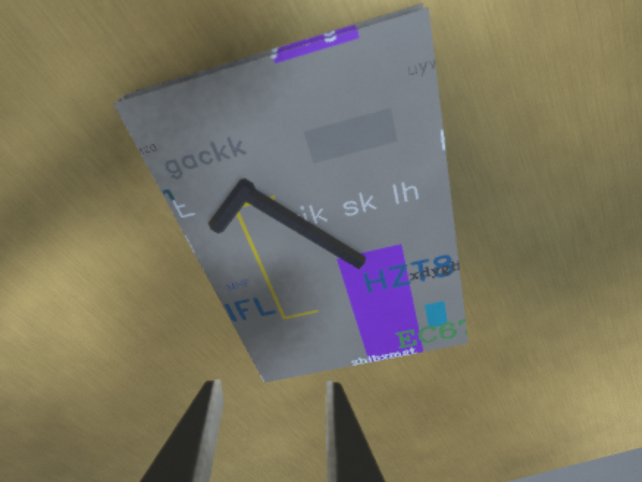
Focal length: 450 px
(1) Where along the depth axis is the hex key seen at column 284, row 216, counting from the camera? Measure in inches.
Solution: roughly 7.5 inches
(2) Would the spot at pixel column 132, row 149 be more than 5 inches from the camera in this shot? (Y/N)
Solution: Y
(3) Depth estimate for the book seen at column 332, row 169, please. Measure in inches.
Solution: roughly 7.3 inches
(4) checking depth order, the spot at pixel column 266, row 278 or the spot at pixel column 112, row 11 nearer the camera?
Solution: the spot at pixel column 112, row 11
